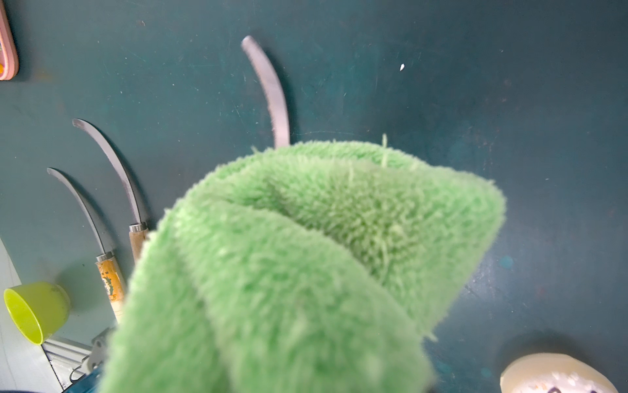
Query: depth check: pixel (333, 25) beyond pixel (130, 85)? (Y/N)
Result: N
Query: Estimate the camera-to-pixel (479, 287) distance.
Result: approx. 18.3cm
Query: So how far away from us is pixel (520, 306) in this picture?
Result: approx. 17.5cm
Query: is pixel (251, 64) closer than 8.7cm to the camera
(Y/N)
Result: N
